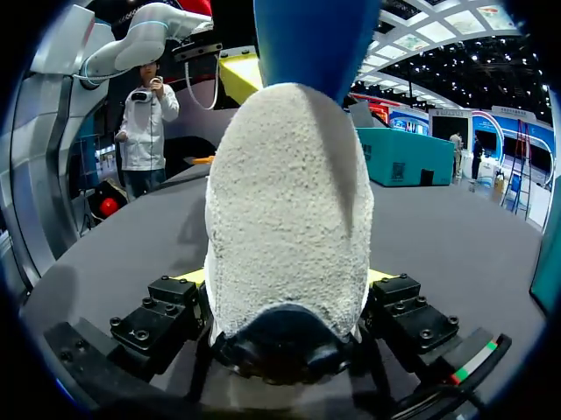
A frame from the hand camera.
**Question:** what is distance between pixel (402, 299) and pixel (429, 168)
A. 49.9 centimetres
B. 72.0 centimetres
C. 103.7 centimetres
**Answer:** A. 49.9 centimetres

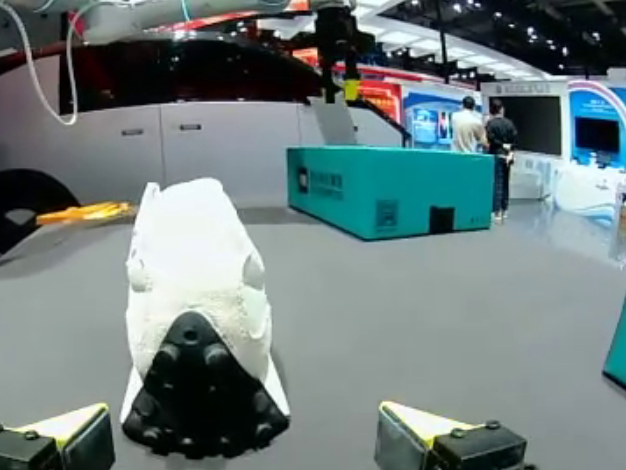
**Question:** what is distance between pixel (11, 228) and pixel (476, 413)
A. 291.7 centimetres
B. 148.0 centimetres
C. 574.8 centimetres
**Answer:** A. 291.7 centimetres

